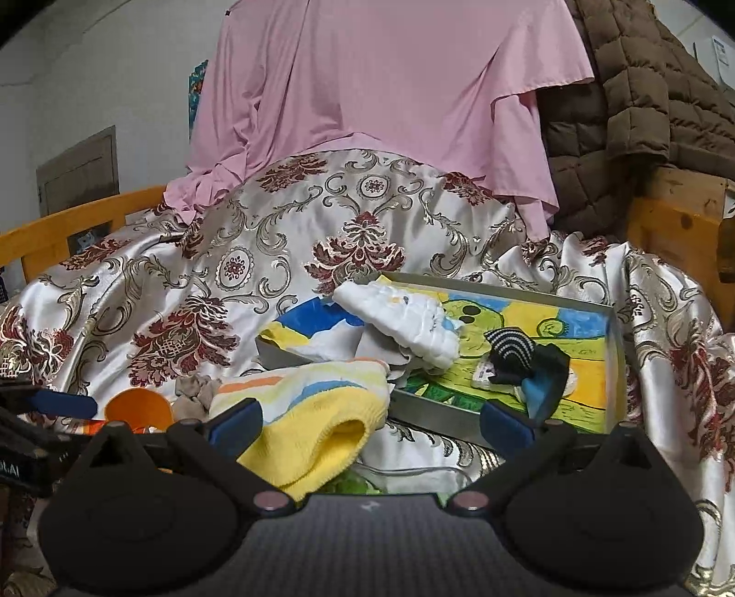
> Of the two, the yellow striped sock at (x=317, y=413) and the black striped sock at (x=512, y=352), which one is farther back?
the black striped sock
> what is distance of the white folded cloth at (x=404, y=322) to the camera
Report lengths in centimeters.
28.4 centimeters
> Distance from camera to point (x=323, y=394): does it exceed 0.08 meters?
yep
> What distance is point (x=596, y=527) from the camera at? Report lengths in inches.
1.6 inches
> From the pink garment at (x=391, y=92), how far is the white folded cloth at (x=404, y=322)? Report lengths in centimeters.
84.8 centimeters
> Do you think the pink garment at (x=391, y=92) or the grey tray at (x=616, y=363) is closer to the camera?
the grey tray
